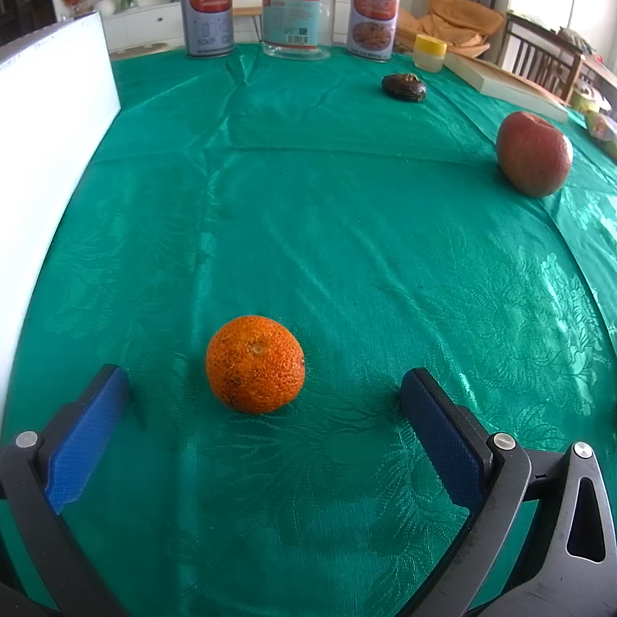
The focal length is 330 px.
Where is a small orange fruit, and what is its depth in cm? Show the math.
Pixel: (255, 361)
Edge pixels: (205, 364), (304, 364)
Size in the image = 304 − 205 = 99 px
Real size ≈ 3.1 cm
Distance from the camera = focal length × real size / size in the image = 330 × 3.1 / 99 = 10.3 cm
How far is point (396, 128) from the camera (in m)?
0.23
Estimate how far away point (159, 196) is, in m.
0.17
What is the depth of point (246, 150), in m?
0.20
